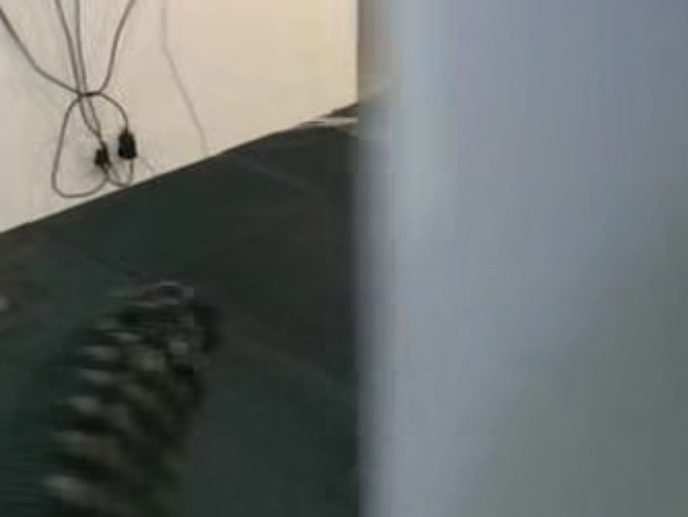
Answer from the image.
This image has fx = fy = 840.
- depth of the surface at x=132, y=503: 3.0 inches
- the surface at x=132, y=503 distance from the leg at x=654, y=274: 2.1 inches
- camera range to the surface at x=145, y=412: 3.3 inches
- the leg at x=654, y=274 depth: 1.7 inches
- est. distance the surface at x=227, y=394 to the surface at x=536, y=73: 16.1 inches
